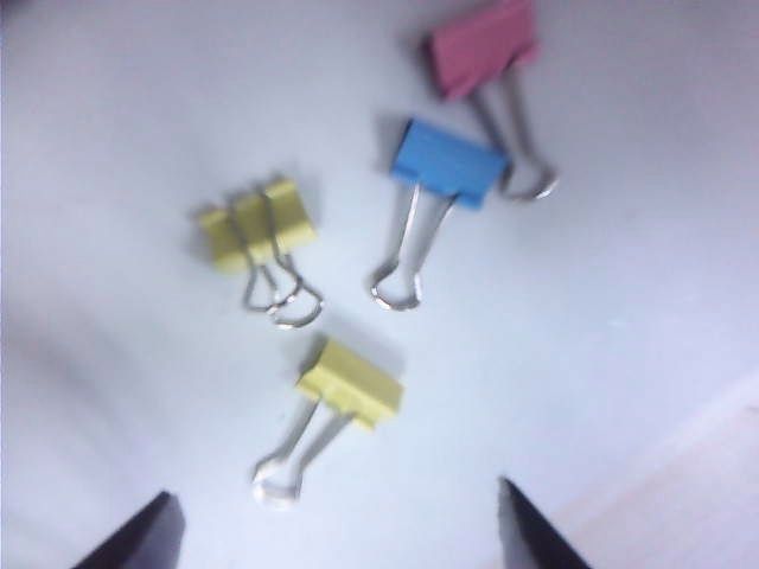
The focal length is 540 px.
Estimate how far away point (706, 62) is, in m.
0.140
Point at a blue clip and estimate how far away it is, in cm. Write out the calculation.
Pixel: (452, 166)
Edges: (400, 147), (494, 184)
Size in the image = √((494 − 400)² + (184 − 147)²) = 101 px
Actual size ≈ 2.6 cm
Depth = focal length × actual size ÷ size in the image = 540 × 2.6 ÷ 101 = 13.9 cm
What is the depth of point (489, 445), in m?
0.161
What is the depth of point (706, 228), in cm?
15.3
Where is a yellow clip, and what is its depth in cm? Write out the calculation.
Pixel: (362, 396)
Edges: (267, 503), (371, 365)
Size in the image = √((371 − 267)² + (503 − 365)²) = 173 px
Actual size ≈ 5.2 cm
Depth = focal length × actual size ÷ size in the image = 540 × 5.2 ÷ 173 = 16.2 cm
